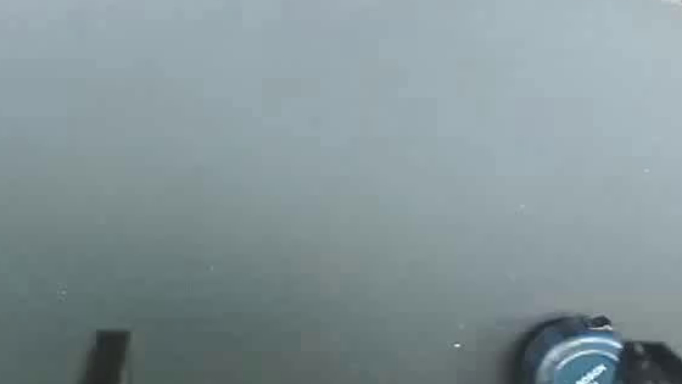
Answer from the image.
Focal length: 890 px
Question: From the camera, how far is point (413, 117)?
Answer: 20.5 inches

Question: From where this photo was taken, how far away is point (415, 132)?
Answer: 20.5 inches

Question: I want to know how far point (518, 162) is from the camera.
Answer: 20.8 inches

